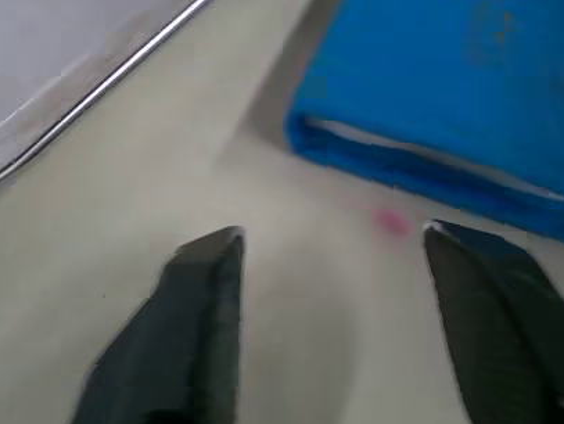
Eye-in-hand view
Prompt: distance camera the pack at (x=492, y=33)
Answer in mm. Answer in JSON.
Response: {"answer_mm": 163}

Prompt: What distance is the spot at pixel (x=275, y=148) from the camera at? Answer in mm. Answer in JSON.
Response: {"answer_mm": 160}

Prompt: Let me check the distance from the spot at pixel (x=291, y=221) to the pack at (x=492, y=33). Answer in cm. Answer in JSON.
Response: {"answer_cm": 8.5}

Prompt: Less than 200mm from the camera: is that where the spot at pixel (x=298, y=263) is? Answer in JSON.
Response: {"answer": true}

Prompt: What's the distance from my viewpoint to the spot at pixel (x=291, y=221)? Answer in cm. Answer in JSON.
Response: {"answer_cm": 14.8}

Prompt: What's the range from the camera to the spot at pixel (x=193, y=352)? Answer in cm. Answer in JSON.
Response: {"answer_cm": 6.4}

